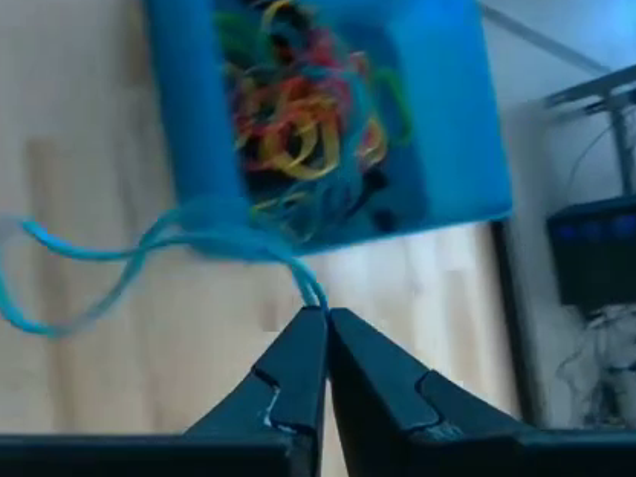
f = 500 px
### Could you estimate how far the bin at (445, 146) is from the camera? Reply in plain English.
The bin at (445, 146) sits about 0.415 m away.

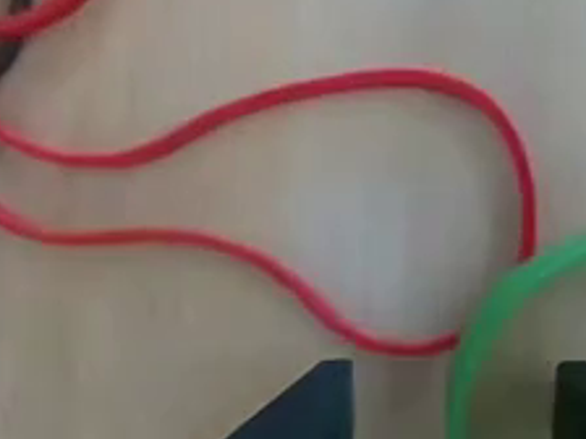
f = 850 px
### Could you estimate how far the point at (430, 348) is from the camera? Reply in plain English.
The point at (430, 348) sits about 0.110 m away.

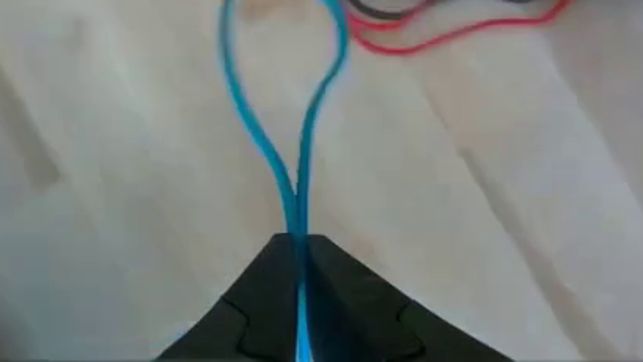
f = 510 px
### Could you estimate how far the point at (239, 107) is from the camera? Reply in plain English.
The point at (239, 107) sits about 0.187 m away.

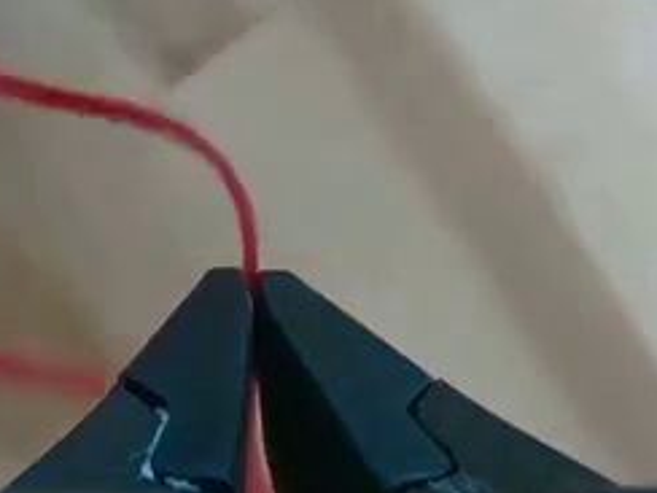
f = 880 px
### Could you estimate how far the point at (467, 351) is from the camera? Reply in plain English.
The point at (467, 351) sits about 0.165 m away.

